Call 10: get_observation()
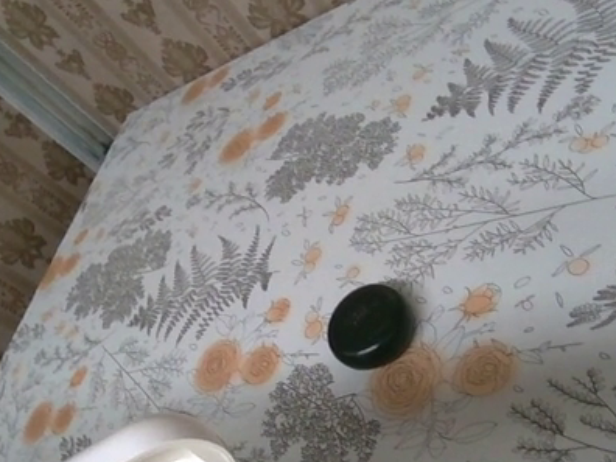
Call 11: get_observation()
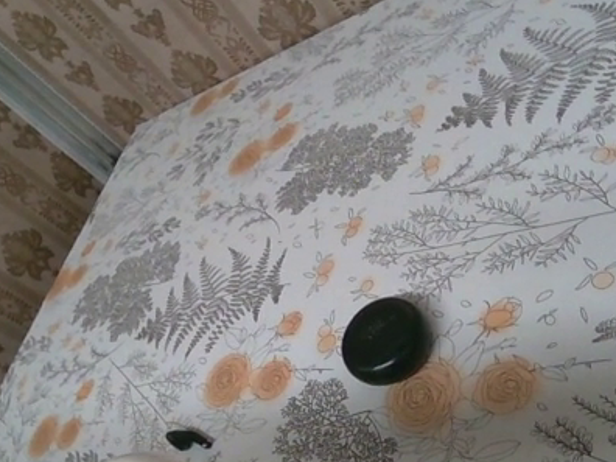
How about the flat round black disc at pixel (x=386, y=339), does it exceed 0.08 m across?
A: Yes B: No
B: No
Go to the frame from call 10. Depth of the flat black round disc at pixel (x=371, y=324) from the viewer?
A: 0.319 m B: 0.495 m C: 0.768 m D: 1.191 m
A: 0.319 m
